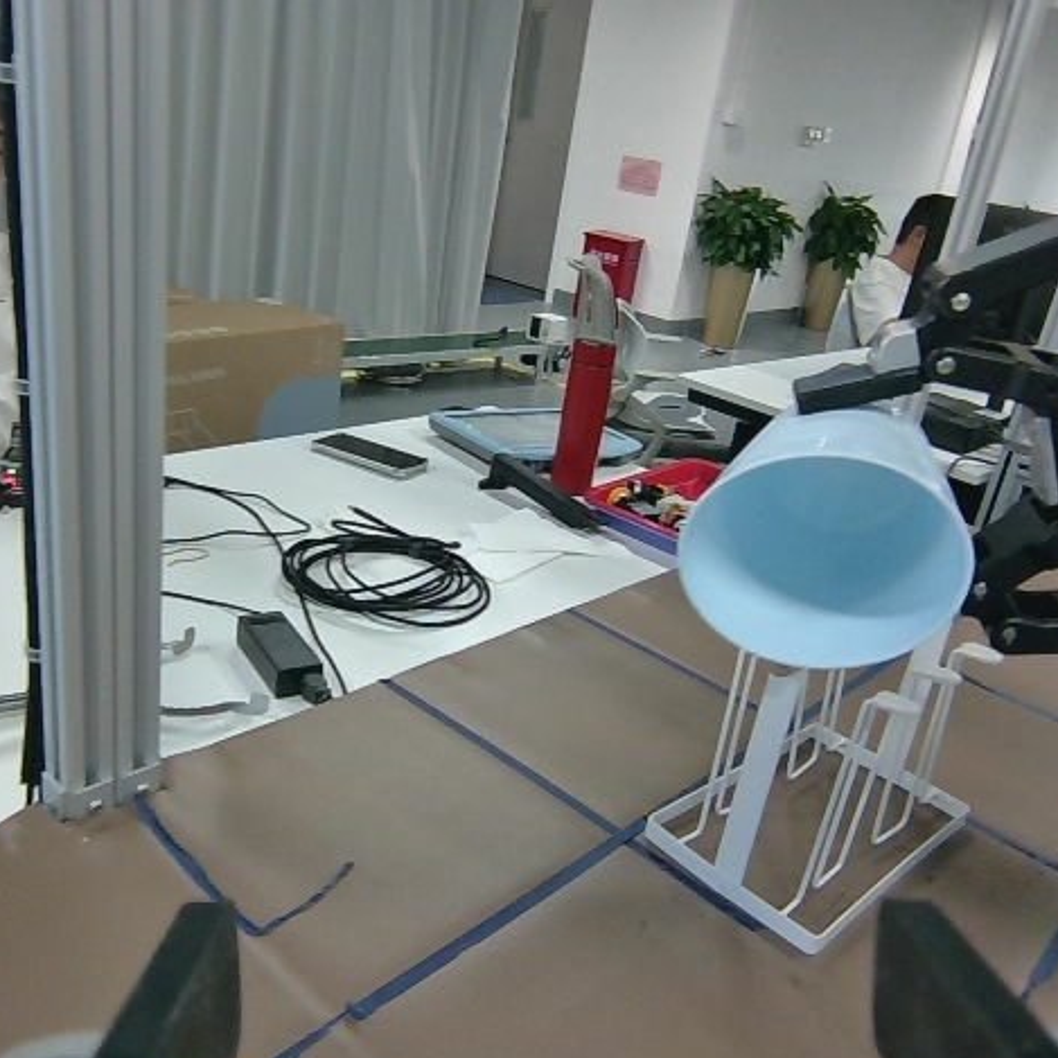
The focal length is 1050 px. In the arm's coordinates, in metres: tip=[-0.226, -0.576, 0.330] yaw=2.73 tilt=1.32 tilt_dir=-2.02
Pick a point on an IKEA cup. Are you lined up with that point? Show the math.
IKEA cup: pixel (824, 553)
Going straight down, the gripper lands: below the image
Error right in the image ≈ 0.116 m
Error up in the image ≈ 0.232 m
Image right, in the arm's axes = (cos(yaw), sin(yaw)) = (cos(2.73), sin(2.73)) = (-0.916, 0.400)
Image up, in the arm's axes = (-sin(yaw), cos(yaw)) = (-0.400, -0.916)
Move = error right * image right + error up * image up = 0.116 * (-0.916, 0.400) + 0.232 * (-0.400, -0.916) = (-0.199, -0.166) m
Goal = tip + move = (-0.226, -0.576) + (-0.199, -0.166) = (-0.425, -0.742) m
Length of the move = sqrt((-0.199)^2 + (-0.166)^2) = 0.259 m
Lined up (within 0.02 m)? 0.259 >= 0.02, so no
